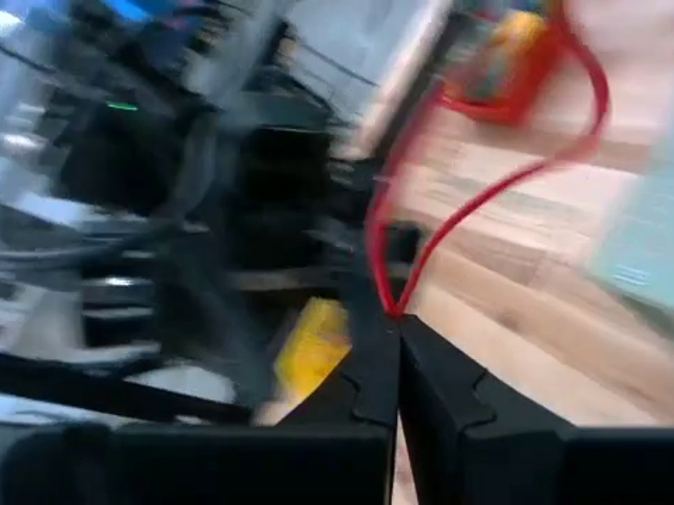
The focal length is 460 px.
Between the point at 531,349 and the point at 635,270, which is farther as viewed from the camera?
the point at 531,349

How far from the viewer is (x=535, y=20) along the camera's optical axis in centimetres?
45.4

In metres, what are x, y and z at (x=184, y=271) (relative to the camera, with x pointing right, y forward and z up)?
(-0.065, 0.197, -0.008)

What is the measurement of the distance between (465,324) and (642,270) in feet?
0.807

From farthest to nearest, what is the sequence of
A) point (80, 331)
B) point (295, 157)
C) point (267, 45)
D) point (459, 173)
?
point (267, 45) > point (459, 173) > point (295, 157) > point (80, 331)

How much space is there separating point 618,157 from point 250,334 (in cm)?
38.9

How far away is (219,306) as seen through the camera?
7.30 inches

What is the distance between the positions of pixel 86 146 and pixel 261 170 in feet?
0.316

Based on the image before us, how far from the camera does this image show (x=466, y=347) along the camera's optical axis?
451 mm

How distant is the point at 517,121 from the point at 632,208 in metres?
0.293

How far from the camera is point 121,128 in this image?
0.247 metres

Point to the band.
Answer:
(466, 183)

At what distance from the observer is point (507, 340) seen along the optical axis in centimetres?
41.9

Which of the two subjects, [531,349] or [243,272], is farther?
[531,349]

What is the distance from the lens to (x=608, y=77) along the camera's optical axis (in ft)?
1.462

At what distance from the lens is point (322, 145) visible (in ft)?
0.743

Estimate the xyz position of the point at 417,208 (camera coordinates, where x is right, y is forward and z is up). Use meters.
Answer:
(0.106, 0.591, 0.057)

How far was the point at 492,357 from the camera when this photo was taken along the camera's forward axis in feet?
1.394
